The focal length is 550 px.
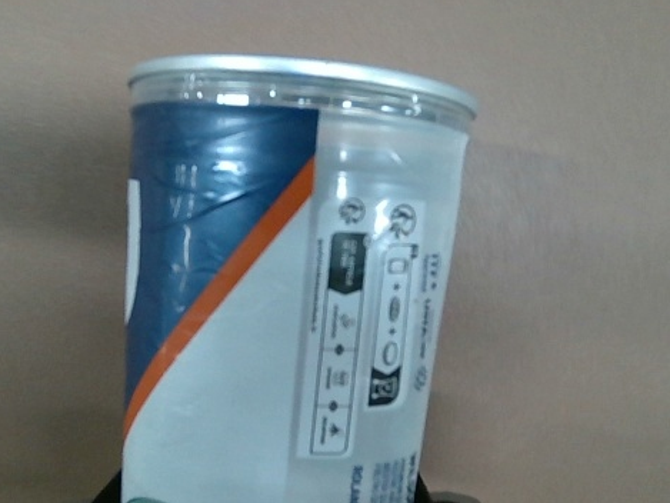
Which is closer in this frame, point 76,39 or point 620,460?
point 76,39

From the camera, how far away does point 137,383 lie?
0.098m

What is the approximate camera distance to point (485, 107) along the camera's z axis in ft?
0.545

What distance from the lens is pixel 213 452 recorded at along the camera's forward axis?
9.3 cm

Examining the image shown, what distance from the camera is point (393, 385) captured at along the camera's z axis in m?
0.102

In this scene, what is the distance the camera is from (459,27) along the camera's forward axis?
16.3cm

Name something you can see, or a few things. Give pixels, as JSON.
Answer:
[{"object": "clear can", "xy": [290, 313]}]

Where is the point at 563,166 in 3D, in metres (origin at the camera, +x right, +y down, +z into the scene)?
(0.069, -0.026, 0.170)

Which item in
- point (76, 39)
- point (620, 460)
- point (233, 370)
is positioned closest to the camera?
point (233, 370)

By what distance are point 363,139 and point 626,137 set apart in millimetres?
116

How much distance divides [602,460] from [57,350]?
179 mm

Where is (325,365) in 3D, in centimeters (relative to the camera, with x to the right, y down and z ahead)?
(-0.2, 1.9, 9.5)

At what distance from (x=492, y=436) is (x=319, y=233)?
0.121 m

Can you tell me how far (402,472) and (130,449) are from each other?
0.171 feet

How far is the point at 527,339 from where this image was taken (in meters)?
0.176

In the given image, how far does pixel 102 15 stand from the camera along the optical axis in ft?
0.513

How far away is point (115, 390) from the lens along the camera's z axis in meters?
0.171

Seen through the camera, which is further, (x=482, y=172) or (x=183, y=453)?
(x=482, y=172)
